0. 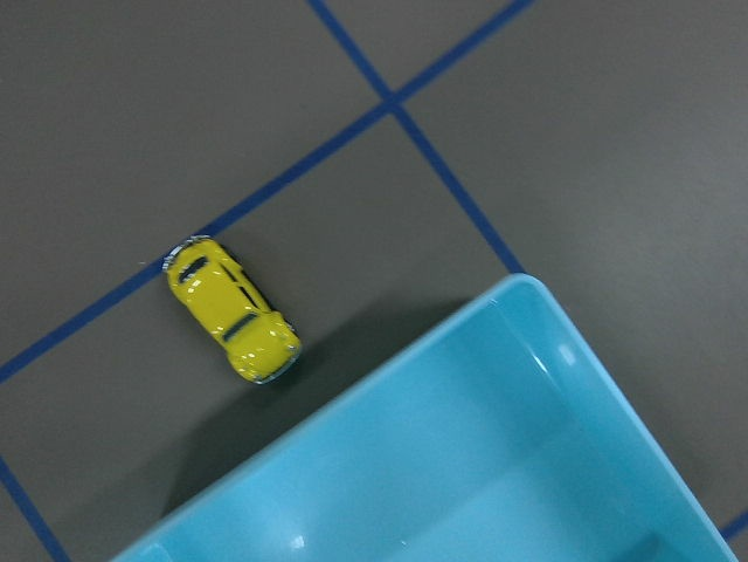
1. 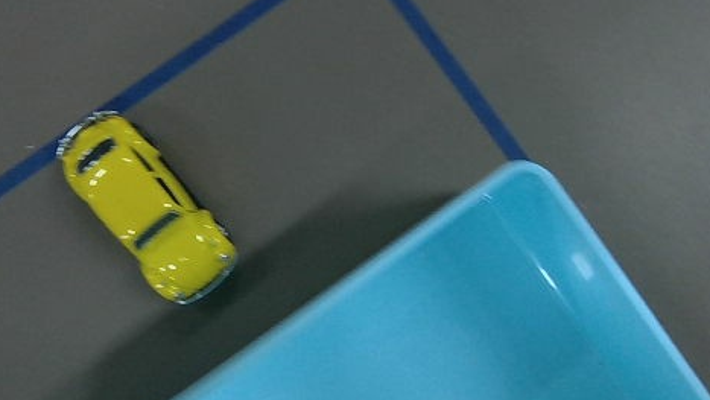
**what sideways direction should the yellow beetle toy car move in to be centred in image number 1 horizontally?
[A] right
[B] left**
A

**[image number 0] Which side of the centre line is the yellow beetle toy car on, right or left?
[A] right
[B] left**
B

